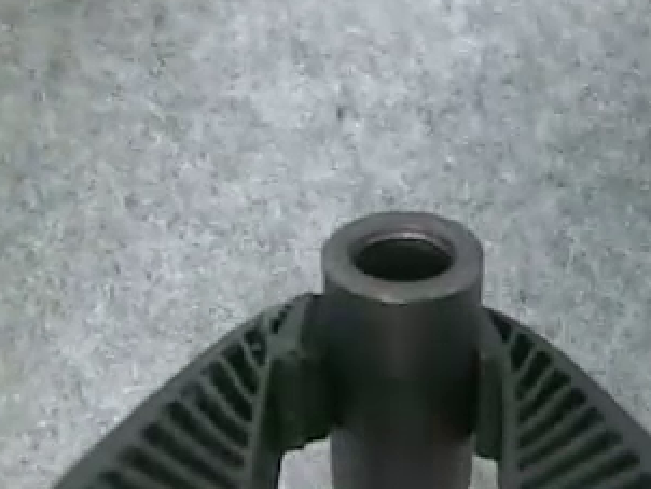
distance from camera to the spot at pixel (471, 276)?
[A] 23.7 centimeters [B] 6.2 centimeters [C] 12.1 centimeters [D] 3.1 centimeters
[C] 12.1 centimeters
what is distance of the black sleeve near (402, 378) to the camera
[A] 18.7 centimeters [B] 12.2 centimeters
[B] 12.2 centimeters
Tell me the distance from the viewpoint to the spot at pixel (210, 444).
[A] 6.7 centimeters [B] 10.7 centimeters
[B] 10.7 centimeters
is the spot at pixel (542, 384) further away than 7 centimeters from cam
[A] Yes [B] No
[A] Yes
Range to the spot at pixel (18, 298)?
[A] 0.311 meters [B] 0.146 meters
[A] 0.311 meters
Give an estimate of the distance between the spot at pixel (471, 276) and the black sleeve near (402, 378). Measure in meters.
0.015 meters.
